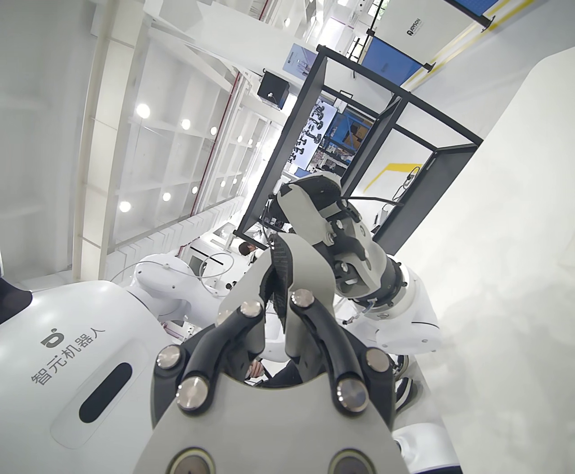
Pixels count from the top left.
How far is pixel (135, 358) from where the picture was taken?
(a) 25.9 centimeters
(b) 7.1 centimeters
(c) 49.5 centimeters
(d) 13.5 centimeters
a
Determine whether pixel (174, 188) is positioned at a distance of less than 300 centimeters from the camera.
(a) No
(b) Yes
a
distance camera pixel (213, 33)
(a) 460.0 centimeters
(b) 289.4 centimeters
b
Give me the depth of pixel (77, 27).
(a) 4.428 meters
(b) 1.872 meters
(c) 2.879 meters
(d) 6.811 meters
b
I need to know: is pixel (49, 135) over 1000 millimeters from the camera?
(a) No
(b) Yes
b
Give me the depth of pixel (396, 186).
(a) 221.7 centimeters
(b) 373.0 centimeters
a
